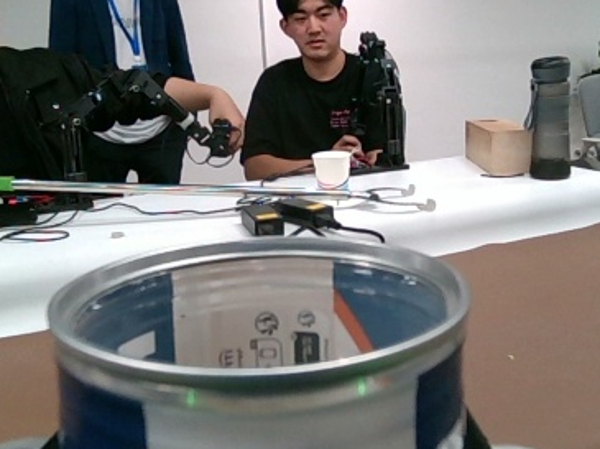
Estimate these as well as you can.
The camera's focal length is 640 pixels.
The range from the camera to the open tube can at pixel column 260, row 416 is 9.2 cm.
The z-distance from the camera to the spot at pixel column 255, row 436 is 9.2 cm.
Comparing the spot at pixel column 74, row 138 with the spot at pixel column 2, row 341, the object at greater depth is the spot at pixel column 74, row 138.
